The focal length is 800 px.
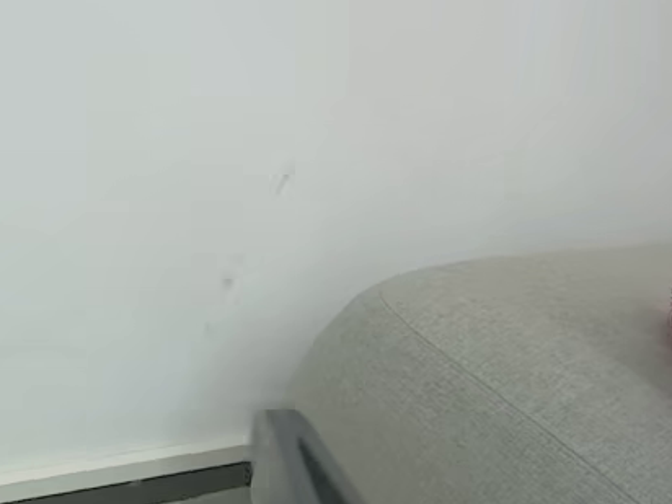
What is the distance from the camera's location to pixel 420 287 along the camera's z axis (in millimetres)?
610

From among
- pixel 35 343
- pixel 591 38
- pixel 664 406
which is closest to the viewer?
pixel 664 406

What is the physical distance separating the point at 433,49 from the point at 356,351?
26.8 centimetres

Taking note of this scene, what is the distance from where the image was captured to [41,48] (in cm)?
51.6

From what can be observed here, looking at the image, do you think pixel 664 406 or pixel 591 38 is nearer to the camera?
pixel 664 406

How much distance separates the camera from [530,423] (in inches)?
19.91

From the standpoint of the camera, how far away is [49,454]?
2.210 ft

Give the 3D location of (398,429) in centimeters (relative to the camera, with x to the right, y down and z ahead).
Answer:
(4.2, 11.7, 54.6)

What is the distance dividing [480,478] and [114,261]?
1.025ft

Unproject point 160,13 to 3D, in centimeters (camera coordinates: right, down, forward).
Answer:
(-11.7, -16.0, 56.0)

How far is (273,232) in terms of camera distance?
0.71 m

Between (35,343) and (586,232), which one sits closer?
(35,343)

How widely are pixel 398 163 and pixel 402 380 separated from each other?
0.843 ft

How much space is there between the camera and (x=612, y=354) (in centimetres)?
55.4

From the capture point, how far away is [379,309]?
1.969 feet

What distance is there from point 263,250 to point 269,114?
120 millimetres

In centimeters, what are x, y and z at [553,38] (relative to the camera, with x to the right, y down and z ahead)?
(17.5, -17.5, 79.4)

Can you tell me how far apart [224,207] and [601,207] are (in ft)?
1.51

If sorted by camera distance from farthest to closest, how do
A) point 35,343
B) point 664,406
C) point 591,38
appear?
point 591,38 → point 35,343 → point 664,406

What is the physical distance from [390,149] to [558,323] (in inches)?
9.25

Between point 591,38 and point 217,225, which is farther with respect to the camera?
point 591,38

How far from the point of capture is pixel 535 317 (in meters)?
0.58

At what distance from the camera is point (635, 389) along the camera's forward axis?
0.52m
